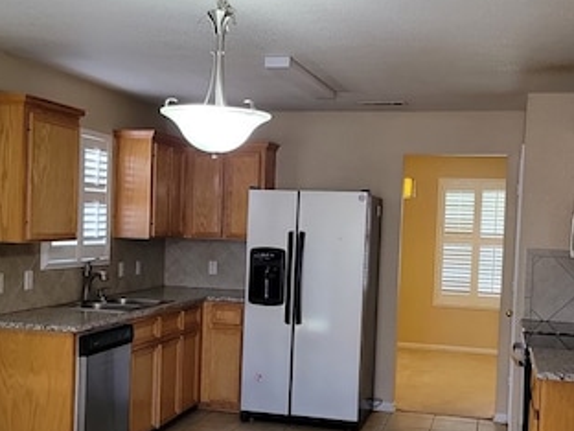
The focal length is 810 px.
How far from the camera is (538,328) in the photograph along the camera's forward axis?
5057mm

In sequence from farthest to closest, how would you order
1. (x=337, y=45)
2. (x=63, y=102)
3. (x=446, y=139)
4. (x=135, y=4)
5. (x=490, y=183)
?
(x=490, y=183) > (x=446, y=139) > (x=63, y=102) > (x=337, y=45) > (x=135, y=4)

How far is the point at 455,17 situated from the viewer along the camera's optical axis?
363cm

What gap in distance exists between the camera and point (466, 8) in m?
3.48

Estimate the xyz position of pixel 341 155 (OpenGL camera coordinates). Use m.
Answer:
(0.45, 0.49, -6.78)

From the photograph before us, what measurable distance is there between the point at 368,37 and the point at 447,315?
6.32 metres

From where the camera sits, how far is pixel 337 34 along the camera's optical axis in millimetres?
4009

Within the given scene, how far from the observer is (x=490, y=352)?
380 inches

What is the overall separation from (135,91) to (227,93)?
0.70 m

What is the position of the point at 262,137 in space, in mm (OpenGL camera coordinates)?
(-216, 663, -6937)

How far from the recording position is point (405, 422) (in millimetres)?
6257

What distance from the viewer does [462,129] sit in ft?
21.5

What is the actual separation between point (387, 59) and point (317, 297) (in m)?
2.07

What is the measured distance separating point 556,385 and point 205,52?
8.19 ft

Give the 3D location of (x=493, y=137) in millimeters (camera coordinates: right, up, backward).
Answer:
(1627, 611, -6483)

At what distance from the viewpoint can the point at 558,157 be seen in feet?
17.8

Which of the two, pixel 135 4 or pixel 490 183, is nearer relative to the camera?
pixel 135 4

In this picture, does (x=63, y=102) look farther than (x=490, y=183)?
No

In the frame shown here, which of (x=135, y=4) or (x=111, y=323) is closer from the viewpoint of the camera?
(x=135, y=4)

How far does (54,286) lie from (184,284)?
1958 mm

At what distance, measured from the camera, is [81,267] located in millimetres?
5652

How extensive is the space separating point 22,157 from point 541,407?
293cm

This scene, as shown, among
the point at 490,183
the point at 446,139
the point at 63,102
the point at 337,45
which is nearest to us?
the point at 337,45
